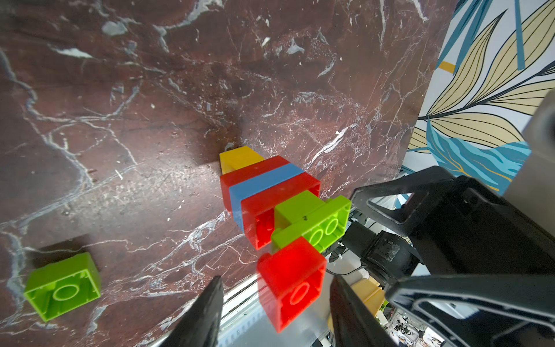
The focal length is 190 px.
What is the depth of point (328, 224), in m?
0.125
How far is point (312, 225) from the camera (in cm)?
11.7
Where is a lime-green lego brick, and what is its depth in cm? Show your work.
Position in the image: (62, 284)
Endpoints: (52, 263), (73, 309)
Apparent size = sqrt((73 - 52)^2 + (309 - 263)^2) = 51 px
True size ≈ 3.7 cm
Distance = focal length * true size / apparent size = 190 * 3.7 / 51 = 13.8 cm
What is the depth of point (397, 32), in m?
0.319
